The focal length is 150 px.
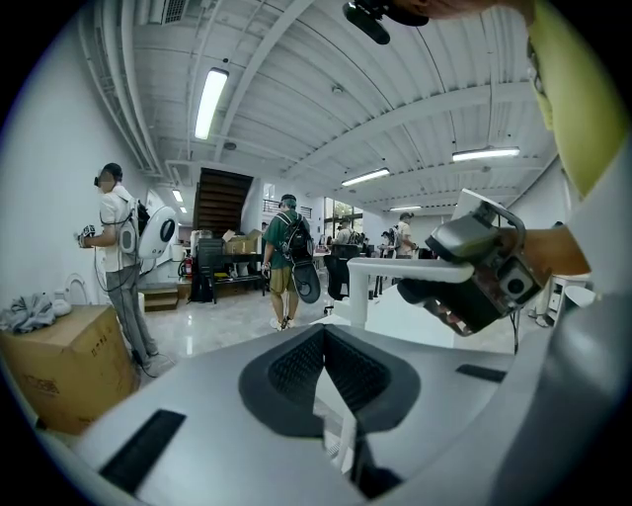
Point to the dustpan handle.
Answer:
(416, 269)

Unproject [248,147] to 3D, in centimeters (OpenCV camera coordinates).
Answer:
(-136.3, -199.1, 235.6)

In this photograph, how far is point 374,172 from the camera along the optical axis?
9.128 feet

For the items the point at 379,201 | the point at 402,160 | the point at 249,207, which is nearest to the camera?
the point at 402,160

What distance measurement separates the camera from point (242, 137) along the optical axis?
80.49 inches

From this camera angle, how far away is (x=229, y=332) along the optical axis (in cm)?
149.7

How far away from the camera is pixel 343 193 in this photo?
4.39m

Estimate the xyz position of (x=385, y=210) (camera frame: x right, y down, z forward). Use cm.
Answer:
(221.6, -139.7, 467.2)

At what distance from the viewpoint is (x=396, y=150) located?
7.750ft

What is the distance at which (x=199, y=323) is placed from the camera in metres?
1.54

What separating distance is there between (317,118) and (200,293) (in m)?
3.46

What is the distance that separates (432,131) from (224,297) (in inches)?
183.93

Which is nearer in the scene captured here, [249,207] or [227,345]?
[227,345]

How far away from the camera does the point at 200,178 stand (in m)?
2.70

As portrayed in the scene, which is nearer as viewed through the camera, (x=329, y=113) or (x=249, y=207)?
(x=329, y=113)

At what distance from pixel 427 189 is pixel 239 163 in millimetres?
5167

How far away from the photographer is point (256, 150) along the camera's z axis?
248.7 centimetres

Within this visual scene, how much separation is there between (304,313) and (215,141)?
3.36 m
